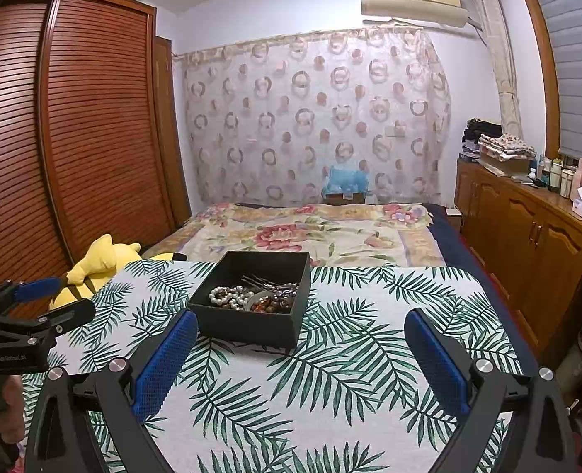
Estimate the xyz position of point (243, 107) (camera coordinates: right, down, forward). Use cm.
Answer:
(-41.8, -111.6, 198.4)

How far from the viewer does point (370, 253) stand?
3.273ft

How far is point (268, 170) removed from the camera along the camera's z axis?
85.93 inches

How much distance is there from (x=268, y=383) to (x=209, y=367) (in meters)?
0.07

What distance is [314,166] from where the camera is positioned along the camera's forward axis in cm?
210.3

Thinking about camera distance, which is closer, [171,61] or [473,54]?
[473,54]

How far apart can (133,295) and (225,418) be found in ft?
0.99

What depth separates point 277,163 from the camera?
2.14 metres

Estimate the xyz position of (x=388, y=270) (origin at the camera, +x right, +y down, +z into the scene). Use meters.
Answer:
(0.157, 0.055, 0.392)

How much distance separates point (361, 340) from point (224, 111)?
7.376 feet

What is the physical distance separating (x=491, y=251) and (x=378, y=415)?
167.1cm

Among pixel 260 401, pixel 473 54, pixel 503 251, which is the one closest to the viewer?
pixel 260 401

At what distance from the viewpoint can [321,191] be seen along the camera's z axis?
7.152 feet

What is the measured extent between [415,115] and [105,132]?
209.1cm

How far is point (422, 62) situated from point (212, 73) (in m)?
1.81

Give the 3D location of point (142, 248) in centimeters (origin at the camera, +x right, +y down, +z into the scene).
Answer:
(-70.2, 5.6, 106.3)

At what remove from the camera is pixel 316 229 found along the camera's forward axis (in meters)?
1.26

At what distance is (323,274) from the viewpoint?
40.7 centimetres

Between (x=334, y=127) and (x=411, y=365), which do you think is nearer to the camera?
(x=411, y=365)

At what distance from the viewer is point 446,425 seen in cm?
15.3

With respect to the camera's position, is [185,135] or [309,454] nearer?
[309,454]

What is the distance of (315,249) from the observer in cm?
109.0

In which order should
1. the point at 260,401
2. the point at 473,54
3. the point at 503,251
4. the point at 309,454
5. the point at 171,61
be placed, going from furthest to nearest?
the point at 171,61
the point at 473,54
the point at 503,251
the point at 260,401
the point at 309,454
